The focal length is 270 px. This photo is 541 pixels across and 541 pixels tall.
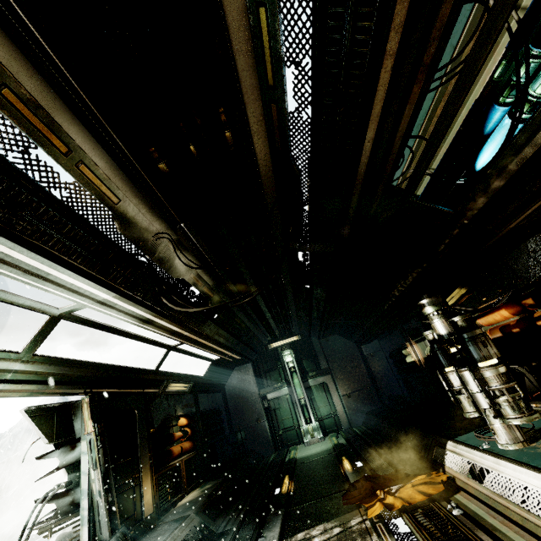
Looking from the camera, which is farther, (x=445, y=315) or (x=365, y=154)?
(x=445, y=315)

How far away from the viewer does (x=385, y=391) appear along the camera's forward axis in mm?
12469

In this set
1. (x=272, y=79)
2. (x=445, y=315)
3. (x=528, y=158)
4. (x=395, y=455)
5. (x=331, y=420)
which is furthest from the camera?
(x=331, y=420)

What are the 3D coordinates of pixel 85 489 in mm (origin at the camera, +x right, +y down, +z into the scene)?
(-3174, 3770, 4648)

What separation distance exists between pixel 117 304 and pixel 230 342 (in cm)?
556

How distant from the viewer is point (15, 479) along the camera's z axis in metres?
18.8

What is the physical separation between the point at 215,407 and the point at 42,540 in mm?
8166

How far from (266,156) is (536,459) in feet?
16.8

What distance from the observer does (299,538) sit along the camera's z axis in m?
4.34

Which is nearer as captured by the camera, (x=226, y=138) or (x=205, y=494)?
(x=226, y=138)

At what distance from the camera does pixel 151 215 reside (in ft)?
12.3

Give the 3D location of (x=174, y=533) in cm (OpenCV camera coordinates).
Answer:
(-176, 484, 497)

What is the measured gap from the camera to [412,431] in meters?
6.77

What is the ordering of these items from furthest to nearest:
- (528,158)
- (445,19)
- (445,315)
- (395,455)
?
(395,455), (445,315), (528,158), (445,19)

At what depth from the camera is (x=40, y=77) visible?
6.90 feet

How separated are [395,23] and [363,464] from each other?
841 centimetres

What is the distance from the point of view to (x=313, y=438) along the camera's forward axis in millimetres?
11406

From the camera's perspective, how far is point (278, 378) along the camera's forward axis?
43.7ft

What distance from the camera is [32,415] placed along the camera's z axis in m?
4.84

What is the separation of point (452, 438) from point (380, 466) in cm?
198

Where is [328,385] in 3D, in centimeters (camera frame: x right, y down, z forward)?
(276, 546, 1288)

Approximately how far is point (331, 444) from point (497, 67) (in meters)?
11.4
